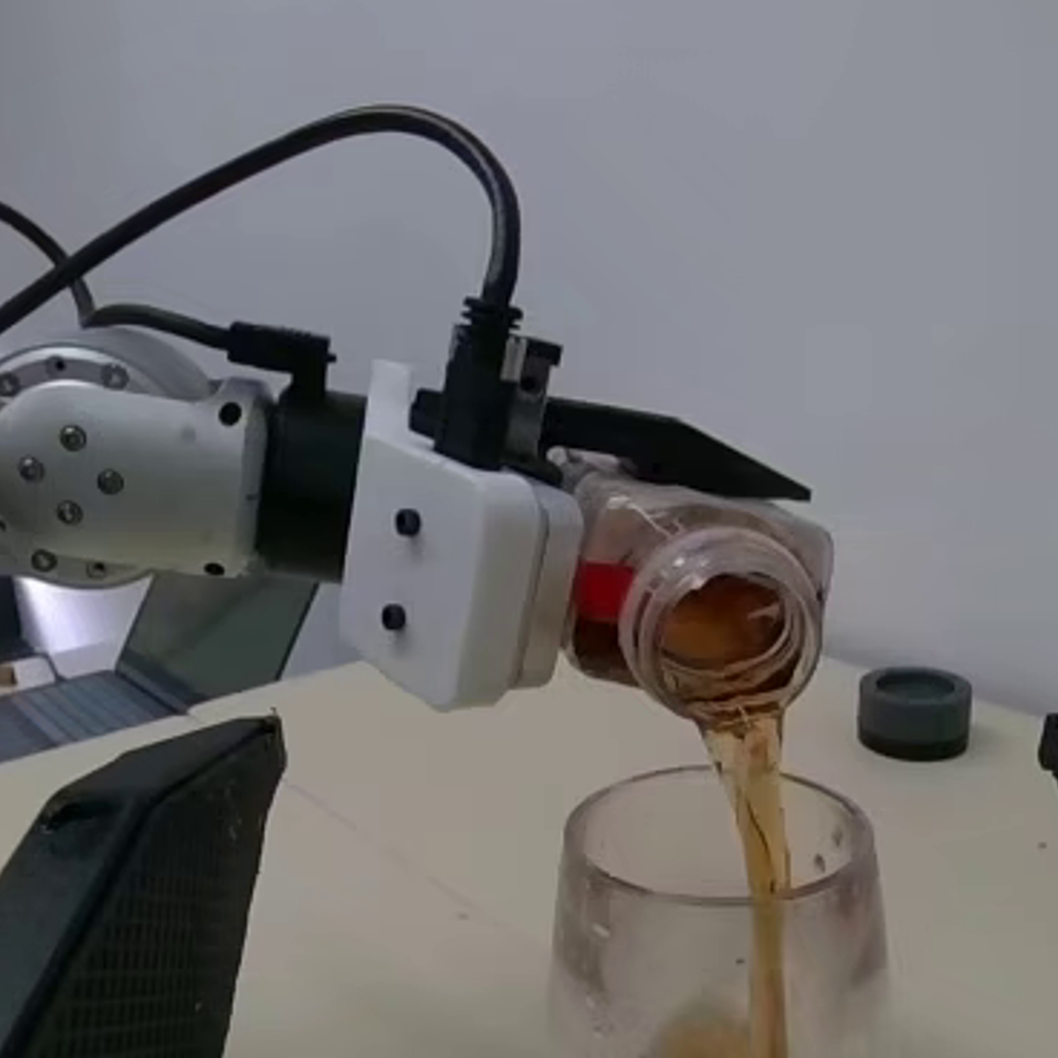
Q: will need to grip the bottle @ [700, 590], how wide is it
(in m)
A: 0.049 m
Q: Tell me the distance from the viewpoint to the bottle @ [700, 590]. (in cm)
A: 21.4 cm
